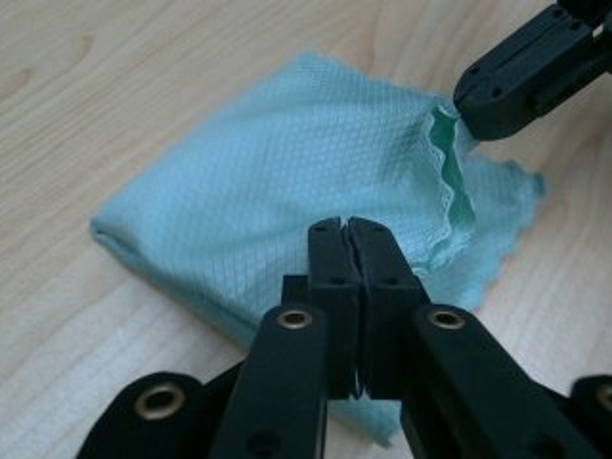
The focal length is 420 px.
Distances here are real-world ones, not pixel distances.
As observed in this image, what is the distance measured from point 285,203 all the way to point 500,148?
0.375ft

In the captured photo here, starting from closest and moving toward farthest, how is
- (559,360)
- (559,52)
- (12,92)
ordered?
1. (559,52)
2. (559,360)
3. (12,92)

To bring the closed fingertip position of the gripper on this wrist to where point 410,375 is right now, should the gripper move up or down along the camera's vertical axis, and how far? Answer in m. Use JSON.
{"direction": "down", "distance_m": 0.019}

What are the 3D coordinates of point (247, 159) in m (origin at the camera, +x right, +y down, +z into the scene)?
(-0.020, -0.024, 0.146)

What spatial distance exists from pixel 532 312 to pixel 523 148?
0.082 meters

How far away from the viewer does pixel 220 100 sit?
19.2 centimetres

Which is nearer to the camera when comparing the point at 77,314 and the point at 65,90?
the point at 77,314

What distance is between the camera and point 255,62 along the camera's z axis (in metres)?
0.207

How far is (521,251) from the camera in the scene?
0.165m

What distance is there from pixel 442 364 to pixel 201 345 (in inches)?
3.73

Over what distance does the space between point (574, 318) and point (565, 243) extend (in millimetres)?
32

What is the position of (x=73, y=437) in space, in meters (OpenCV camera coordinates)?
(-0.068, 0.061, 0.120)

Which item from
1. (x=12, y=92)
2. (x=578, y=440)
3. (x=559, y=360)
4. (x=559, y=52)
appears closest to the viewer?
(x=578, y=440)

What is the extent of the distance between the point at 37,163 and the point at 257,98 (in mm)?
93

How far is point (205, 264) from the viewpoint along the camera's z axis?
120 millimetres

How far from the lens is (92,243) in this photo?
0.494 feet

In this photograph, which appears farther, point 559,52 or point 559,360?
point 559,360

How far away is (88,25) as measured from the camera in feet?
0.689

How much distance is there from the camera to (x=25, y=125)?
6.88 inches

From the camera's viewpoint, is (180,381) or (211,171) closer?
(180,381)

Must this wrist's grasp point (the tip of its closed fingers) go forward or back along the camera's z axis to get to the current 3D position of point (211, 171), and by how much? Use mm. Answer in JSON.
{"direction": "forward", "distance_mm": 26}

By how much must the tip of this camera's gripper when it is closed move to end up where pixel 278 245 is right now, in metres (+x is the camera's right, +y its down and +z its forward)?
(-0.017, -0.003, 0.006)

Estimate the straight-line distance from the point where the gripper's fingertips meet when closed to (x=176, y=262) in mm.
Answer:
48

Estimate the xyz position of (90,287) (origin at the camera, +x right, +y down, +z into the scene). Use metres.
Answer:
(-0.074, 0.020, 0.142)

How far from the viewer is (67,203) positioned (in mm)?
158

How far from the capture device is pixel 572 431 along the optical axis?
4.8 centimetres

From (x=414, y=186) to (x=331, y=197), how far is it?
0.028 meters
